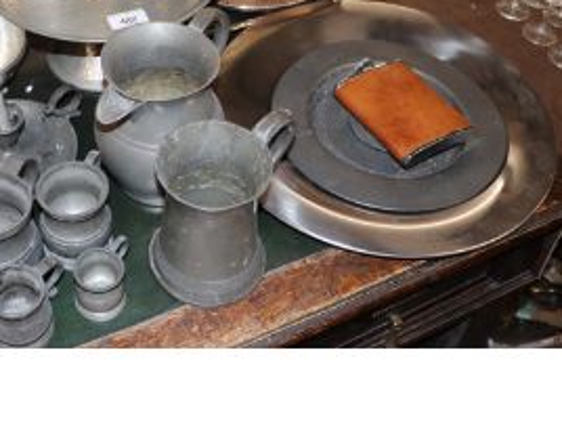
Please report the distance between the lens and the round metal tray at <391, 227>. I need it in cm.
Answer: Its depth is about 137.8 centimetres.
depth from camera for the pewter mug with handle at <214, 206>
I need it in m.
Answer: Depth: 1.269 metres.
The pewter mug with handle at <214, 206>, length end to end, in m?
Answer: About 0.182 metres, I think.
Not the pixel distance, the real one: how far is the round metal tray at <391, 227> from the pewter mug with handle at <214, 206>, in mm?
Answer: Best guess: 219 millimetres.
